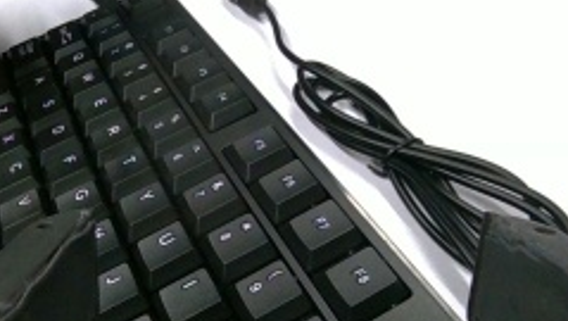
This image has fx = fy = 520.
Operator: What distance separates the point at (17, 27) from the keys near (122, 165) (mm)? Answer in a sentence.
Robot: From the point at (17, 27) to the keys near (122, 165) it is 164 millimeters.
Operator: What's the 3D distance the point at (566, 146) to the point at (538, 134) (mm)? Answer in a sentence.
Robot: Measured point to point, the point at (566, 146) and the point at (538, 134) are 10 millimeters apart.
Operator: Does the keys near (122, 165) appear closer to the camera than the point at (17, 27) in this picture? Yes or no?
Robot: yes
